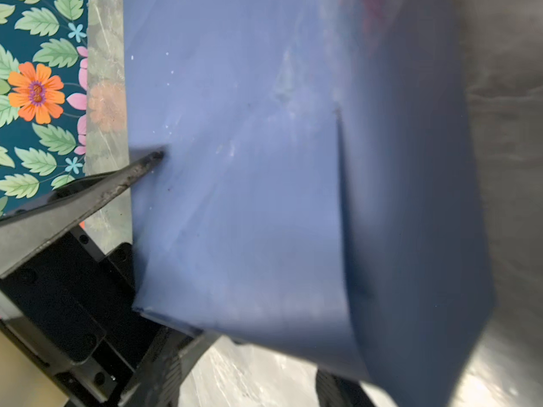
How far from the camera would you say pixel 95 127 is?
1.552 feet

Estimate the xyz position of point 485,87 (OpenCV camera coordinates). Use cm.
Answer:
(7.4, -3.8, 10.8)

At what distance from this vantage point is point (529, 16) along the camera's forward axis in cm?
10.0

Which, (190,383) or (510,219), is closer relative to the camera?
(510,219)

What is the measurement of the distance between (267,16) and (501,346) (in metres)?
0.125

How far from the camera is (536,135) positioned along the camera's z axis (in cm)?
9.9

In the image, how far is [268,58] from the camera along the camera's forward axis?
71 millimetres

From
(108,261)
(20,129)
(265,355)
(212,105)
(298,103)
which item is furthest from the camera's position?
(20,129)

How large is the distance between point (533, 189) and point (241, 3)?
0.348ft

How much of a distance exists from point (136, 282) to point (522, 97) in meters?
0.165

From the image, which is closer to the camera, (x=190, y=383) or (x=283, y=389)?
(x=283, y=389)

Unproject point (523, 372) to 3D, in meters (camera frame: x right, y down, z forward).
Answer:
(0.082, 0.052, 0.103)

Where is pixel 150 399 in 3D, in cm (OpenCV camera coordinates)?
(-2.8, 4.3, 6.5)

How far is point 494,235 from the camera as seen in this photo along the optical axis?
0.352 feet

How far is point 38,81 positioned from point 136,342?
604 mm

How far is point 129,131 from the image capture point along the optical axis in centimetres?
14.4

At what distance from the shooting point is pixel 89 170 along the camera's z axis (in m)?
0.509

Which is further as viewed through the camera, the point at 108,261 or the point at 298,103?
the point at 108,261

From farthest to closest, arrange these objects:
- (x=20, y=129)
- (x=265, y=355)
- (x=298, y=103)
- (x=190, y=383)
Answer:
(x=20, y=129) → (x=190, y=383) → (x=265, y=355) → (x=298, y=103)

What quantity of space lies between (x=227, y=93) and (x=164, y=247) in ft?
0.201

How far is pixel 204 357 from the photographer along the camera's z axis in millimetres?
239

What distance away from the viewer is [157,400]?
6.7 centimetres

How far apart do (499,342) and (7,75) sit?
28.89 inches
